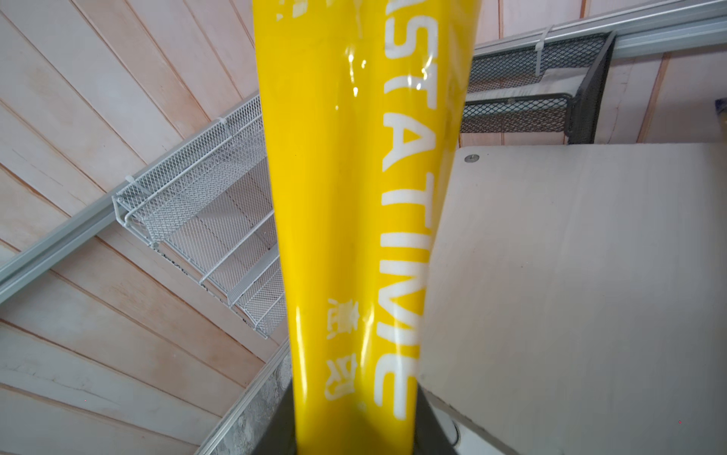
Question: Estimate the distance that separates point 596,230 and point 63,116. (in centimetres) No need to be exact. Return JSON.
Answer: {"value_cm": 57}

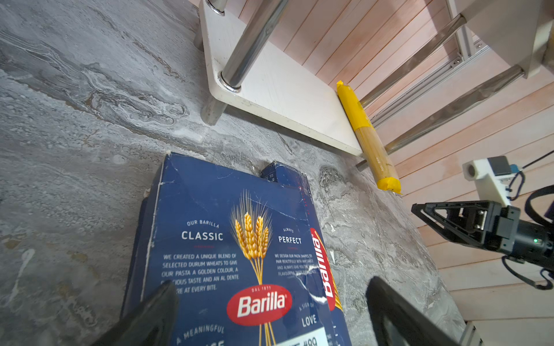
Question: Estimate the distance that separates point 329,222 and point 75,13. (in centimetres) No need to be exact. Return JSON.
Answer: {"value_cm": 43}

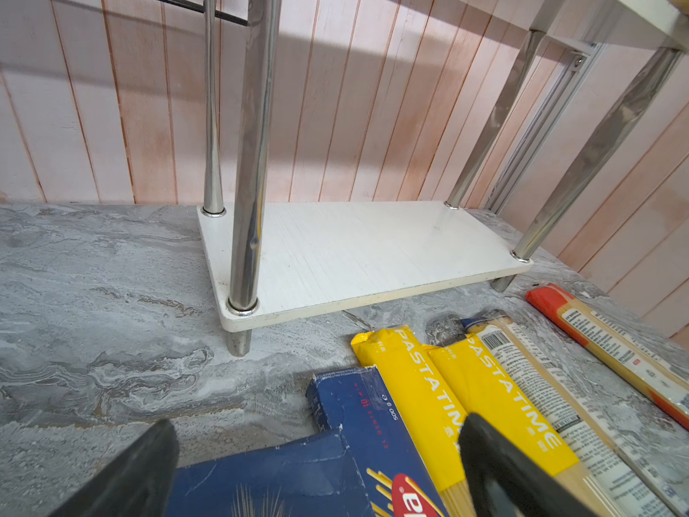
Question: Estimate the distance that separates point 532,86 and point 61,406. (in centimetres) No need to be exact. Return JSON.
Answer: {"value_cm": 97}

